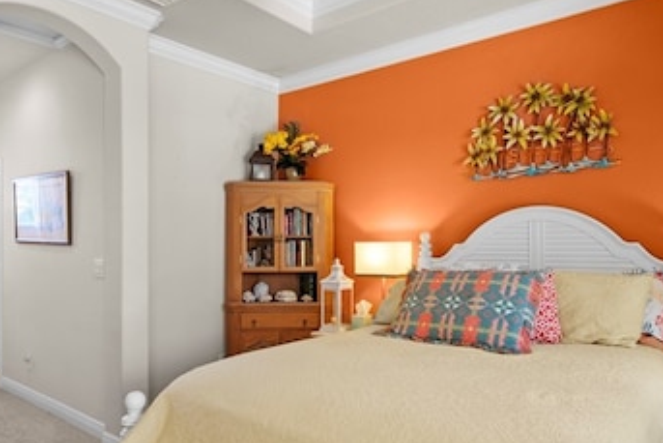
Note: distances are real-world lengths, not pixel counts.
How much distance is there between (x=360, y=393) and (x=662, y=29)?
2512 millimetres

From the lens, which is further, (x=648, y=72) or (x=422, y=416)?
(x=648, y=72)

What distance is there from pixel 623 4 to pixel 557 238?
1.31 meters

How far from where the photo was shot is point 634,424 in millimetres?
1333

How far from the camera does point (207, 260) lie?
3851 mm

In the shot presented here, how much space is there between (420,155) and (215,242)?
5.48 feet

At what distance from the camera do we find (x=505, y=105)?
10.4 feet

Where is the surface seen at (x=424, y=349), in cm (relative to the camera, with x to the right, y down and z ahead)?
(41, 56, 218)

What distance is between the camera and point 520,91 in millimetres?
3138

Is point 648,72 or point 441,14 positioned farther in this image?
point 441,14

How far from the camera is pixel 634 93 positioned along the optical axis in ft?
9.02

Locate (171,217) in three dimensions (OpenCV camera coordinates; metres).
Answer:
(-1.12, -0.02, 3.62)

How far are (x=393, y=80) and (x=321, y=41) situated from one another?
58 cm

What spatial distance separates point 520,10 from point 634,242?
1.53 metres

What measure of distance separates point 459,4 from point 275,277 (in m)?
2.36

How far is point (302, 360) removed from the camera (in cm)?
197

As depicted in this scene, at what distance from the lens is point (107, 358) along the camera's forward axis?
10.5ft

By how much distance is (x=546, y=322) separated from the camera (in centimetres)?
234

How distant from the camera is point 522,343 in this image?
2108 millimetres

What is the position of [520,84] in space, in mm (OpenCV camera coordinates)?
(1170, -835, 3147)

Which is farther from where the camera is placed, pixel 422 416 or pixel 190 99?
pixel 190 99

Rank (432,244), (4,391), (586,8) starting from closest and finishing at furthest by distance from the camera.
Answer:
(586,8) → (432,244) → (4,391)

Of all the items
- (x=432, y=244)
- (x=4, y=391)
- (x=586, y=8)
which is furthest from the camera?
(x=4, y=391)
